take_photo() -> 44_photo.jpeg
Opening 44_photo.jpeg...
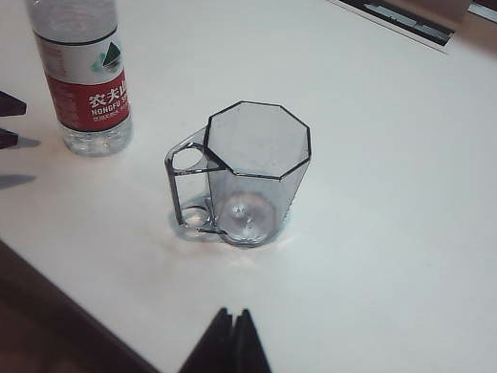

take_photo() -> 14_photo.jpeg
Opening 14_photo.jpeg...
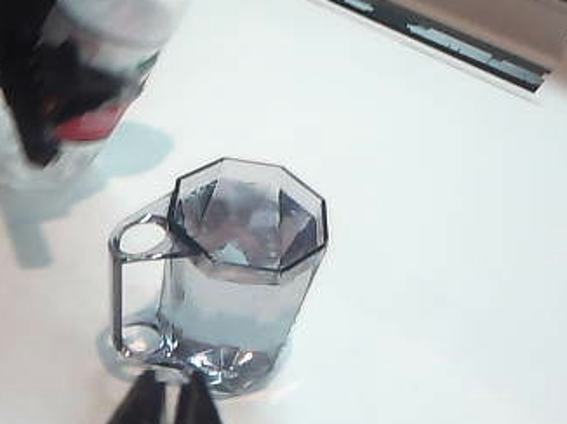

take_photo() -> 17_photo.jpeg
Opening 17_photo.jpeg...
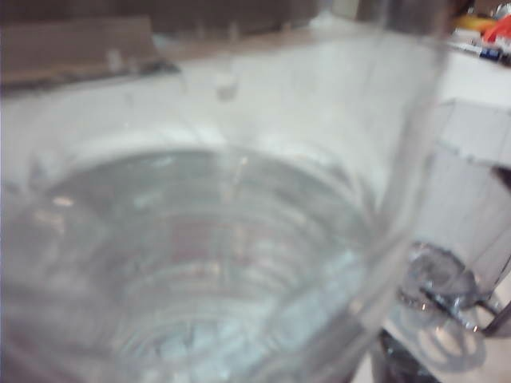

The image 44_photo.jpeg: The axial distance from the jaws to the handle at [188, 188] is 26.6 centimeters.
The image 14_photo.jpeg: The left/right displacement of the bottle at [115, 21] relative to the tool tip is 6.8 centimeters left.
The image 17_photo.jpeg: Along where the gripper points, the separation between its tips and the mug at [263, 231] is 15.5 centimeters.
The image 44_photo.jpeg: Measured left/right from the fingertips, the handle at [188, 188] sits 7.8 centimeters left.
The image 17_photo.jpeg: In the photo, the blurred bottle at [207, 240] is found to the left of the gripper.
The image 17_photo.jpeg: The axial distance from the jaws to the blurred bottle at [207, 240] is 14.3 centimeters.
